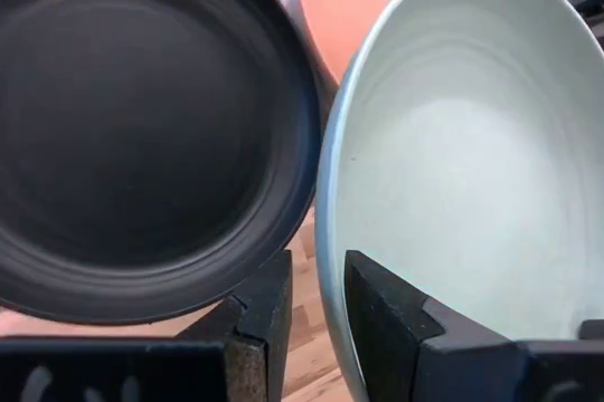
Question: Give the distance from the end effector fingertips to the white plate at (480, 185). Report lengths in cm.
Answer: 10.5

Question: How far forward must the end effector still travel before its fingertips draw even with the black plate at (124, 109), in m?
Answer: 0.081

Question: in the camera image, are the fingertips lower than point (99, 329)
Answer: no

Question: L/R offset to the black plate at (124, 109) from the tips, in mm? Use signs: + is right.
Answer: -90

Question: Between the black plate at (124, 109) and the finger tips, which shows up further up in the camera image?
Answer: the black plate at (124, 109)

